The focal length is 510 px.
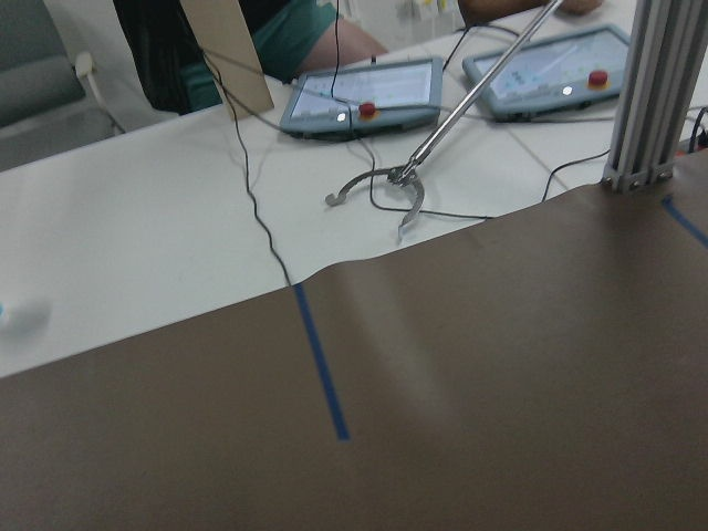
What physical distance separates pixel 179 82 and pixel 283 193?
0.588 meters

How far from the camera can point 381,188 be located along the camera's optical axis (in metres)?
0.835

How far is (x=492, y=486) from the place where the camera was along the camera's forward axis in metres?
0.389

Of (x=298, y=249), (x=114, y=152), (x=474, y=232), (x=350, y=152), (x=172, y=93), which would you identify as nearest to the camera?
(x=474, y=232)

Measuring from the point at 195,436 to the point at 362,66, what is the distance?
0.853 meters

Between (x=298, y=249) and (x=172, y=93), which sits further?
(x=172, y=93)

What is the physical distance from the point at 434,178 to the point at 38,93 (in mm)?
1816

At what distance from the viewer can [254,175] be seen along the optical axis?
93.1 centimetres

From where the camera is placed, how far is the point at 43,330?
0.761 metres

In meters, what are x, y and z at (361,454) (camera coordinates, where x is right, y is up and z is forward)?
(0.005, -0.153, 0.424)

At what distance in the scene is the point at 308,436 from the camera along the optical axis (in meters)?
0.443

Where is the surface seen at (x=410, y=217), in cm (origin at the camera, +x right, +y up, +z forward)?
(8.4, 7.6, 76.5)

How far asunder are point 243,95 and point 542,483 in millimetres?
880

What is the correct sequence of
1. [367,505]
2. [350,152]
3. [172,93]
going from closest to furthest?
[367,505], [350,152], [172,93]

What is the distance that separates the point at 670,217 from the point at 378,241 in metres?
0.366

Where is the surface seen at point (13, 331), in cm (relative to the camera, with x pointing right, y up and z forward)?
(-51.2, -9.4, 77.0)

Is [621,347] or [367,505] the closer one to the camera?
[367,505]

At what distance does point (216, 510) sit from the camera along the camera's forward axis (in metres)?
0.413

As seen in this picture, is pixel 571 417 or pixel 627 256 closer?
pixel 571 417

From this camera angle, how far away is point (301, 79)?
1.091 meters

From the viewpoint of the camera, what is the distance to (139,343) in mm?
550

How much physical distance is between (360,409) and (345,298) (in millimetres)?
130

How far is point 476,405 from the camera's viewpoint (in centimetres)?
43.5
